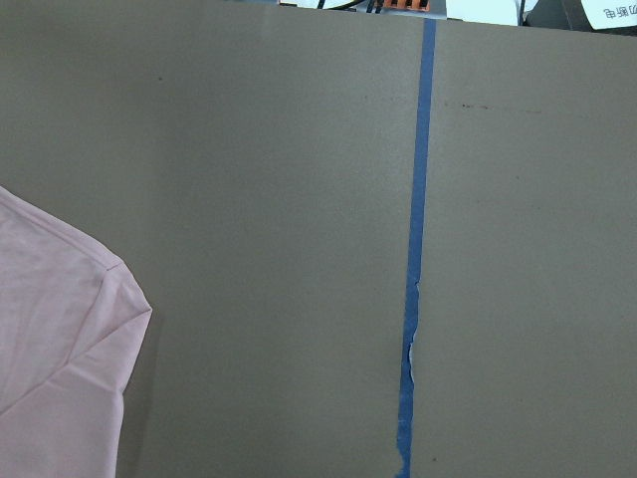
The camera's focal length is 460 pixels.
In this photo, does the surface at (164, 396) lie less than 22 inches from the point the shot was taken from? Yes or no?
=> yes
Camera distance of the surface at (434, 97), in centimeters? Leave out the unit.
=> 37.6
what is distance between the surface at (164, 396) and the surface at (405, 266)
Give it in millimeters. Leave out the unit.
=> 196
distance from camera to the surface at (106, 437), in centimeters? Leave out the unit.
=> 31.5
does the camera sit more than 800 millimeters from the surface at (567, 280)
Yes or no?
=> no
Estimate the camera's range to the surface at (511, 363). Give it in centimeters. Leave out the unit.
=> 33.0
